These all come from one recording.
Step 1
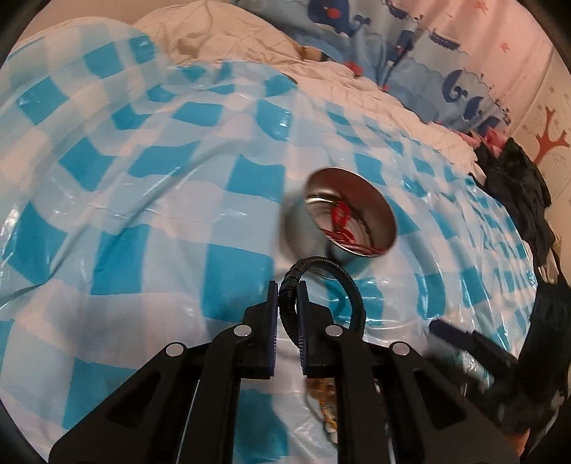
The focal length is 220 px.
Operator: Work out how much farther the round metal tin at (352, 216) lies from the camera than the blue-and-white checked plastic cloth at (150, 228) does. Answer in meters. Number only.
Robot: 0.089
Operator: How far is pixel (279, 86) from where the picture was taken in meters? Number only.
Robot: 0.301
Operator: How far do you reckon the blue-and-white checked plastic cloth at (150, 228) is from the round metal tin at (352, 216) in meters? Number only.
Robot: 0.201
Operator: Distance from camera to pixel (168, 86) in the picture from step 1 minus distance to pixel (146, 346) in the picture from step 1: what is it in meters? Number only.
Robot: 0.199
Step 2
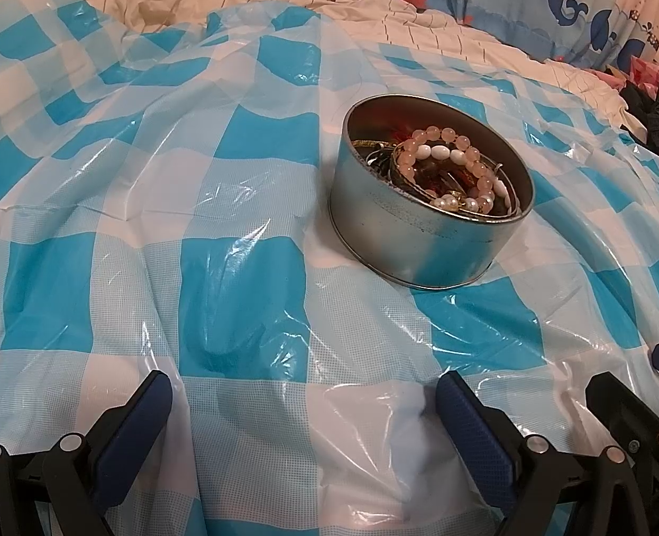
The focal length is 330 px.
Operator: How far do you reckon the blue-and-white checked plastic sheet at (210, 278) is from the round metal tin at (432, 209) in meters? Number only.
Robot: 0.086
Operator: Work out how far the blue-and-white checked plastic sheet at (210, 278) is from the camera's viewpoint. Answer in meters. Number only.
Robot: 0.118
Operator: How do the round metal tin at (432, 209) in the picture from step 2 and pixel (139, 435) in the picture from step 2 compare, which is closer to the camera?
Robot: pixel (139, 435) in the picture from step 2
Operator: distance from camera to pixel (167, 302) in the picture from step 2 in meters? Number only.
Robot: 0.112
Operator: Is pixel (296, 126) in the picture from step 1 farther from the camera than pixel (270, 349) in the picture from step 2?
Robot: yes
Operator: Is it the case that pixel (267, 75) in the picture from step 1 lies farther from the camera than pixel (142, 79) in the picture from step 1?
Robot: yes
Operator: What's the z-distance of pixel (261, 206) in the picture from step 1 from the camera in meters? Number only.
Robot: 0.194
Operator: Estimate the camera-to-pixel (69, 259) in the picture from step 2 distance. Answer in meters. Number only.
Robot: 0.110
